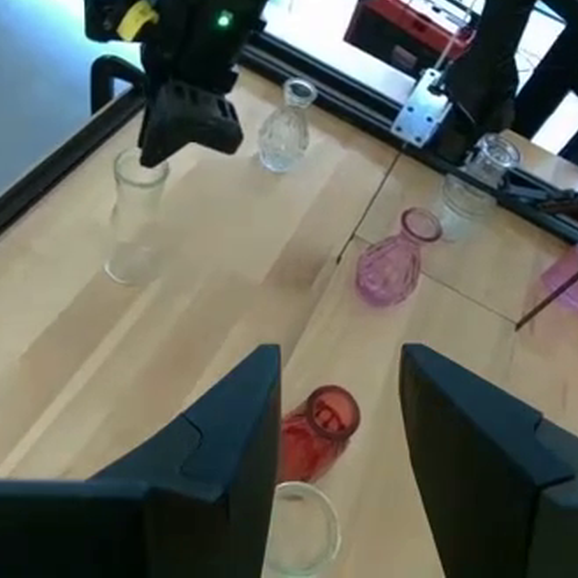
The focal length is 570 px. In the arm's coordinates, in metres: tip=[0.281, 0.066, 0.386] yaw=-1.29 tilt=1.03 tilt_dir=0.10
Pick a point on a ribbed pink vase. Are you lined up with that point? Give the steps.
Ribbed pink vase: pixel (389, 271)
Where the gripper would land, going straight down: below the picture
Error right in the picture ~ 0.173 m
Error up in the picture ~ 0.273 m
Picture right, in the arm's axes = (cos(yaw), sin(yaw)) = (cos(-1.29), sin(-1.29)) = (0.277, -0.961)
Picture up, in the arm's axes = (-sin(yaw), cos(yaw)) = (0.961, 0.277)
Move = error right * picture right + error up * picture up = 0.173 * (0.277, -0.961) + 0.273 * (0.961, 0.277) = (0.310, -0.091) m
New position = tip + move = (0.281, 0.066) + (0.310, -0.091) = (0.591, -0.025) m
Length of the move = sqrt(0.310**2 + (-0.091)**2) = 0.323 m
Lined up (within 0.02 m)? 0.323 >= 0.02, so no
